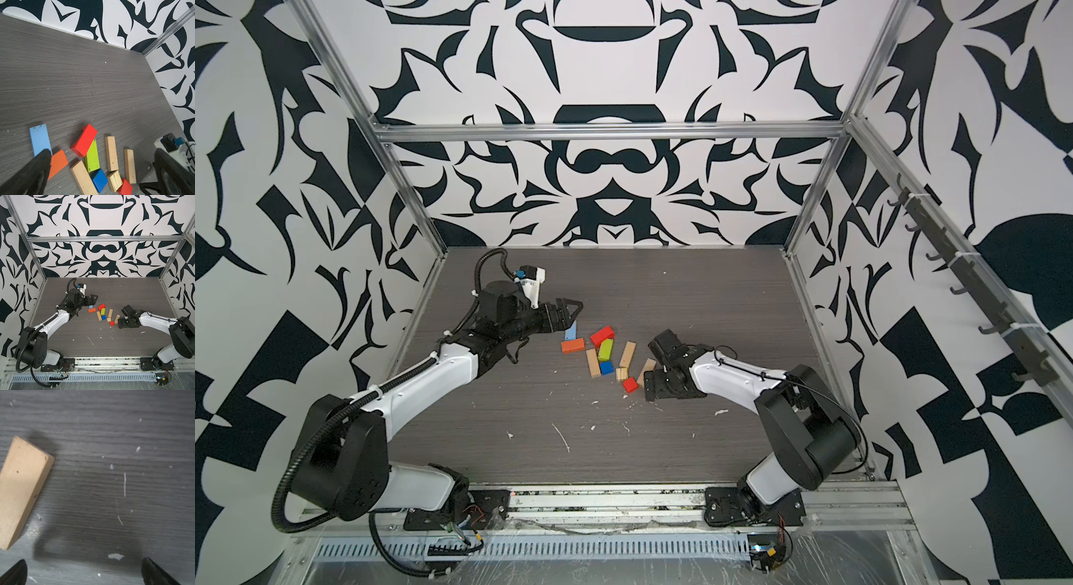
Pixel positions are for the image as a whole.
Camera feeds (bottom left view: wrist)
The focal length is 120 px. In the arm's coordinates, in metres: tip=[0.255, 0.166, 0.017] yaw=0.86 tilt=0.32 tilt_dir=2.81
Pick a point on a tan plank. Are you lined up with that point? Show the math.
Tan plank: at (17, 491)
Spot straight below the gripper: (86, 557)
Offset right in the picture ≈ -0.044 m
Offset up in the picture ≈ 0.054 m
Picture right, in the arm's axes = (cos(yaw), sin(yaw)) = (cos(0.86), sin(0.86)) = (0.652, 0.758)
Picture up, in the arm's axes = (-sin(yaw), cos(yaw)) = (-0.758, 0.652)
Move = offset right × picture right + offset up × picture up = -0.044 × (0.652, 0.758) + 0.054 × (-0.758, 0.652) = (-0.070, 0.002) m
Goal = tip + move = (0.255, 0.166) + (-0.070, 0.002) = (0.185, 0.168) m
Length of the move = √((-0.070)² + 0.002²) = 0.070 m
Lined up (within 0.02 m)? 0.070 ≥ 0.02, so no
